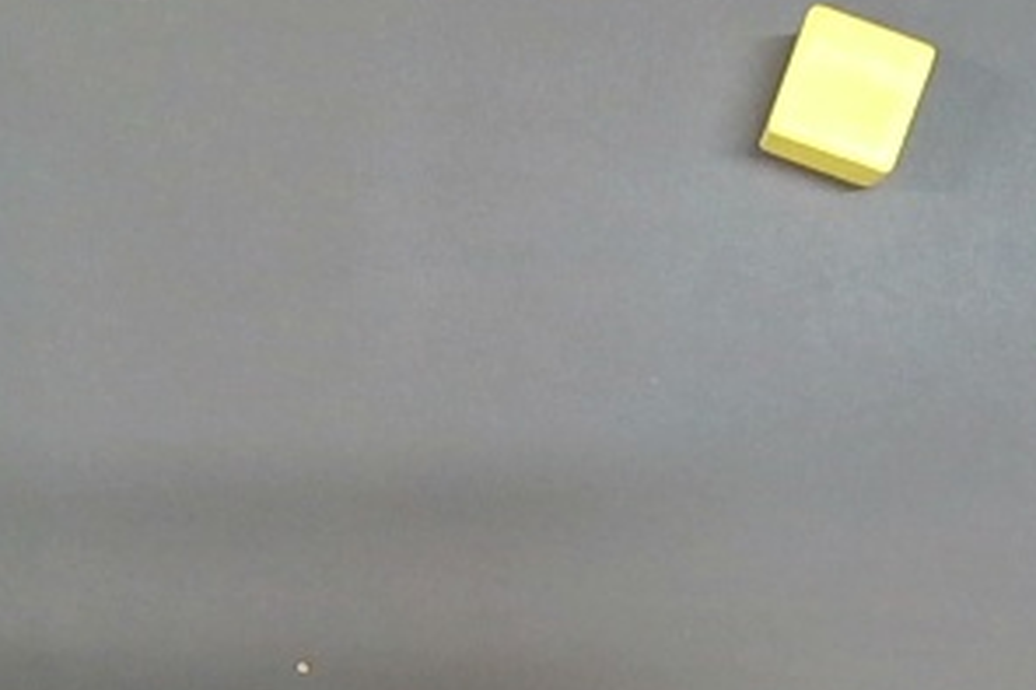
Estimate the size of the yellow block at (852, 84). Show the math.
Real size ≈ 5.6 cm
Edge pixels: (822, 169), (874, 25)
Apparent size = √((874 - 822)² + (169 - 25)²) = 153 px
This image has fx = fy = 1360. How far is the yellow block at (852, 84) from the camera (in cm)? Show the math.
Distance from the camera = focal length × real size / apparent size = 1360 × 5.6 / 153 = 49.8 cm
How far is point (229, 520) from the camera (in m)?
0.580
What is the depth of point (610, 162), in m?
0.559
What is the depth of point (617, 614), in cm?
58.1
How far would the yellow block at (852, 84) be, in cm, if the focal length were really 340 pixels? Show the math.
Distance from the camera = focal length × real size / apparent size = 340 × 5.6 / 153 = 12.4 cm
